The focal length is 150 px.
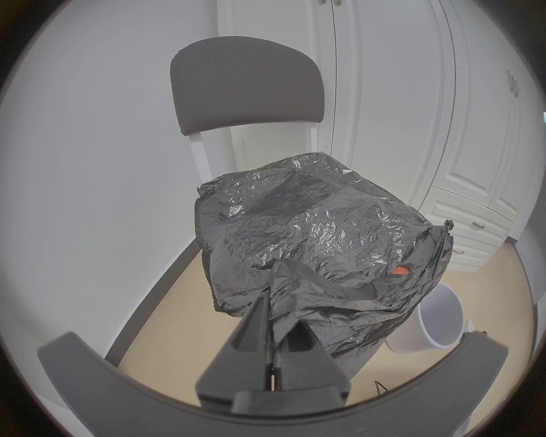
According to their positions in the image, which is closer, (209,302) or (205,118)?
(205,118)

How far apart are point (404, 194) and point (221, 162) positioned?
0.808 m

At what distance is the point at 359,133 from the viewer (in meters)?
0.388

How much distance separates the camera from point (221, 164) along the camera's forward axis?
0.675m

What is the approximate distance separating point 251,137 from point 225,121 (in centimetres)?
31.3

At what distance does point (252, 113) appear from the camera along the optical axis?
0.872 feet

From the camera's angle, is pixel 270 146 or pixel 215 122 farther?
pixel 270 146

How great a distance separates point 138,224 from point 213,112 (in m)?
0.499

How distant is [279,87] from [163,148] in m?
0.484

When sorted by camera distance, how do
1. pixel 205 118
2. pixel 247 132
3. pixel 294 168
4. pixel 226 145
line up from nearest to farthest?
pixel 205 118 → pixel 294 168 → pixel 247 132 → pixel 226 145

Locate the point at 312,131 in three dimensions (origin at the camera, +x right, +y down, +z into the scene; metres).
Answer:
(0.124, -0.271, 0.406)

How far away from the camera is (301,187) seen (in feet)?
0.983

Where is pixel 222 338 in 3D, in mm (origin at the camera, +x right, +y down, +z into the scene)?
(-191, 457, 452)

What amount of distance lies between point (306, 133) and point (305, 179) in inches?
8.28

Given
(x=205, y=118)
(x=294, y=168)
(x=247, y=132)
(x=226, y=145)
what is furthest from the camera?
(x=226, y=145)

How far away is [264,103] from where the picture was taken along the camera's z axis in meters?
0.265

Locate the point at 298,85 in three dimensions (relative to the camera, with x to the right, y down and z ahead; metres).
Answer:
(0.066, -0.331, 0.282)

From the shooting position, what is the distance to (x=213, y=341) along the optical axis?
0.440m

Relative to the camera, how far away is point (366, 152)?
0.416 meters

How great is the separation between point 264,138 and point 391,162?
1.535 feet

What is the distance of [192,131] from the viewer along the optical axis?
0.231 metres

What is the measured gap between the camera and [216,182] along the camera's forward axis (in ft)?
0.979

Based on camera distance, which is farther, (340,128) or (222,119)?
(340,128)
